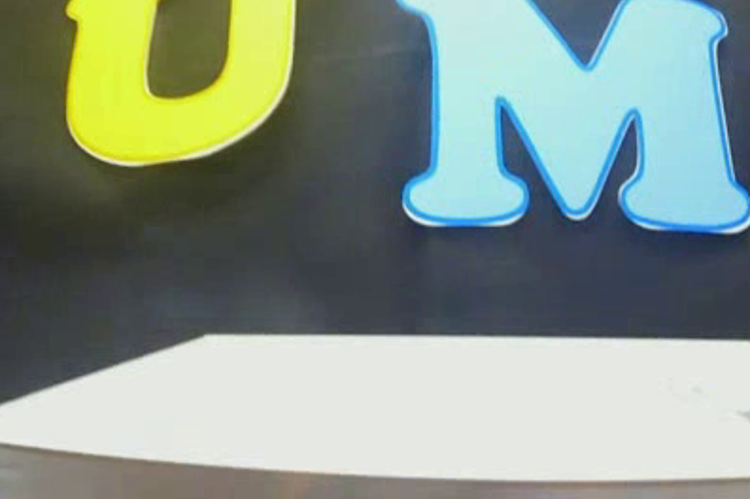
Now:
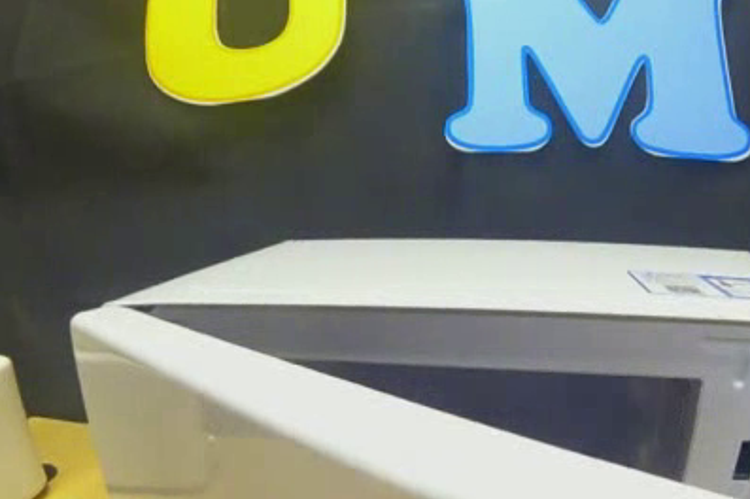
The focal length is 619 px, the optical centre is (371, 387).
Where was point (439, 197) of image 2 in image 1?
[394, 278]
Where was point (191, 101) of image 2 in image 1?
[113, 160]
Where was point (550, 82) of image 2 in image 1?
[528, 140]
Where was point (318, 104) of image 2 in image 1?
[257, 165]
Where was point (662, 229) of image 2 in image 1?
[653, 312]
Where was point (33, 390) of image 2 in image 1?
out of view
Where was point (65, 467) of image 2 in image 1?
out of view
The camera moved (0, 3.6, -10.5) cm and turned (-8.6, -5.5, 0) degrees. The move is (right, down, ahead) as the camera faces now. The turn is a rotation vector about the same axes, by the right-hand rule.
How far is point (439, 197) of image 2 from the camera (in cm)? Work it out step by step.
Match in image 1: (394, 278)
Lens distortion: too large to triangulate
Estimated depth ≈ 62.8 cm
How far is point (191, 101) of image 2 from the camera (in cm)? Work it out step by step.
Match in image 1: (113, 160)
Lens distortion: too large to triangulate
Estimated depth ≈ 64.3 cm
